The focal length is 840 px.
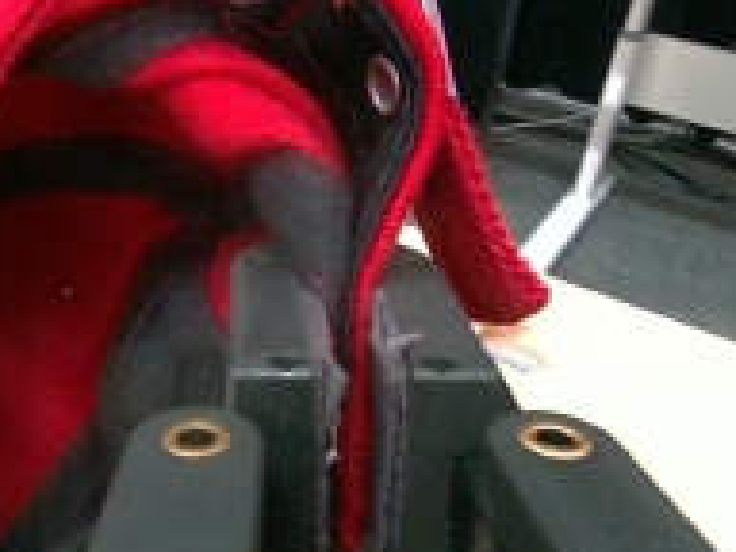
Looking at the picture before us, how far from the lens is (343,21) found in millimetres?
122

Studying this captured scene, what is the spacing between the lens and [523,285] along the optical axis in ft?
0.434

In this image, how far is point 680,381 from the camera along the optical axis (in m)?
0.529

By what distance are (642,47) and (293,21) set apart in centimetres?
172.4

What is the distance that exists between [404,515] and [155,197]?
0.280 feet

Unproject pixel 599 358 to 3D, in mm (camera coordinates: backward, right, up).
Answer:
(-537, 139, -50)

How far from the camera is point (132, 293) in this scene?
0.486ft

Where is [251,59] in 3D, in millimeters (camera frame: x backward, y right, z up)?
(-135, -19, 36)

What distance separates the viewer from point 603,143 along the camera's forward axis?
1.818 metres

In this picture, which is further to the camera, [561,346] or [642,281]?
[642,281]

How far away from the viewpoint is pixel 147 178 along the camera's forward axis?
0.482 feet

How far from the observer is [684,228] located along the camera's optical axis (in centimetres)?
189.8

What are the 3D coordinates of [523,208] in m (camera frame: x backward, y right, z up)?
(-1.885, 0.329, 0.147)

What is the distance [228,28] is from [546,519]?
0.103 meters

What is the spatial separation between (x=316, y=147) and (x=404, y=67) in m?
0.022

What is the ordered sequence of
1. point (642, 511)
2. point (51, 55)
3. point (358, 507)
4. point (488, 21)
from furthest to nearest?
point (488, 21) → point (51, 55) → point (358, 507) → point (642, 511)

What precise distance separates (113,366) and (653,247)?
1.799 metres

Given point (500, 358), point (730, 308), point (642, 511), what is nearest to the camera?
point (642, 511)

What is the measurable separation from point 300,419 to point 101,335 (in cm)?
8.0

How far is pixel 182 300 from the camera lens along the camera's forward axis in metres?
0.139

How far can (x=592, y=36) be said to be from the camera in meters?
2.172

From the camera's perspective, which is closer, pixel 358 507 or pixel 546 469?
pixel 546 469

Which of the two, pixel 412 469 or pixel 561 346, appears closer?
pixel 412 469
